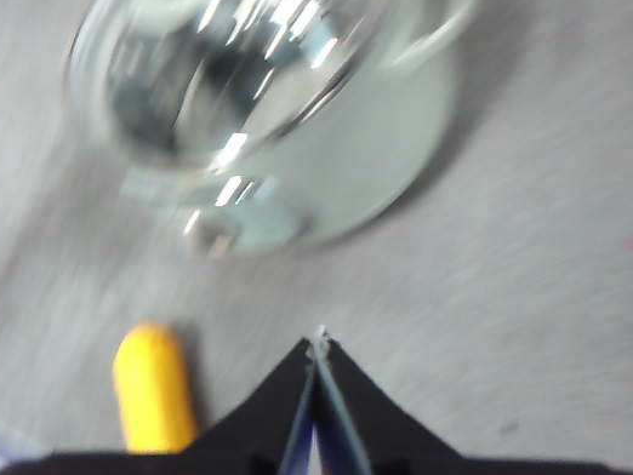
the point at (560, 61)–the pot at (325, 161) distance: 19.3 cm.
camera range to the pot at (325, 161): 31.1 cm.
the point at (622, 98) z distance from camera: 34.9 cm.
depth excess of the point at (560, 61) over the point at (332, 465): 27.2 cm.
farthest of the point at (467, 122) and the point at (146, 467): The point at (467, 122).
camera-nearest of the point at (93, 172) and the point at (150, 68): The point at (150, 68).
distance from the point at (332, 465) to the point at (93, 172): 51.8 cm.
